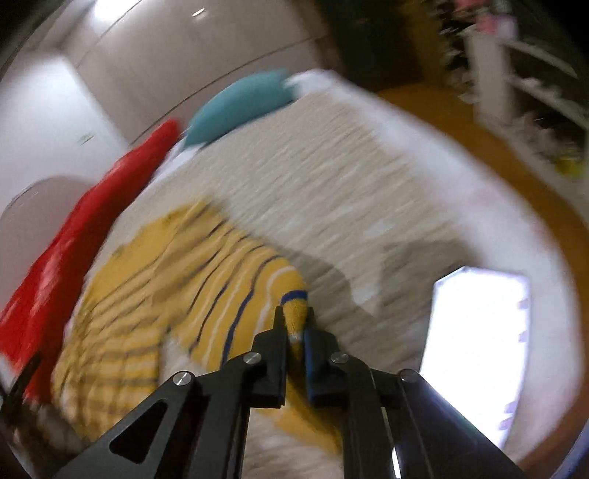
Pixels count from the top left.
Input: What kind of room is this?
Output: It looks like a bedroom.
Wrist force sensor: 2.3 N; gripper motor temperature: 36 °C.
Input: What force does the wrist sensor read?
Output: 2.3 N
Input: Estimate depth: the spot at pixel (419, 337).
Output: ~13.4 centimeters.
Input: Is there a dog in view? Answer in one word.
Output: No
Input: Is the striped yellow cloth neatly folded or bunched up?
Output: The striped yellow cloth is bunched up.
Input: Compare the spot at pixel (446, 253) with the glowing screen seen at (475, 346): which one is closer to the camera?
Output: The glowing screen seen at (475, 346).
